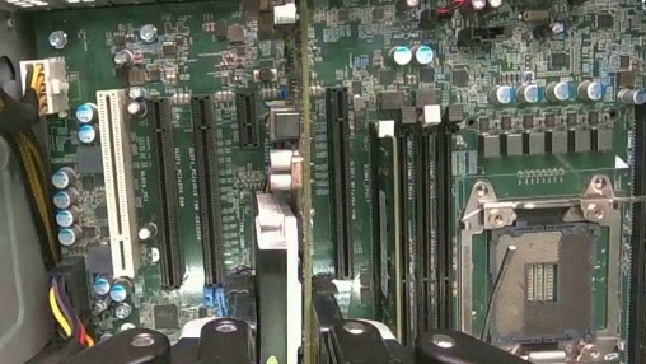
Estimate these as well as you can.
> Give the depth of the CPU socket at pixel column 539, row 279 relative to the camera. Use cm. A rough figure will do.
From where the picture was taken, the CPU socket at pixel column 539, row 279 is about 24 centimetres away.
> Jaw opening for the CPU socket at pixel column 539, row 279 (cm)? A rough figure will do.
The real-world width of the CPU socket at pixel column 539, row 279 is close to 8 centimetres.
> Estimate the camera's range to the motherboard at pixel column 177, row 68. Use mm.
The motherboard at pixel column 177, row 68 has a depth from the camera of 231 millimetres.
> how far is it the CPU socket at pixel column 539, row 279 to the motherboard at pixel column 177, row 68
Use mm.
The distance separating the CPU socket at pixel column 539, row 279 and the motherboard at pixel column 177, row 68 is roughly 200 millimetres.
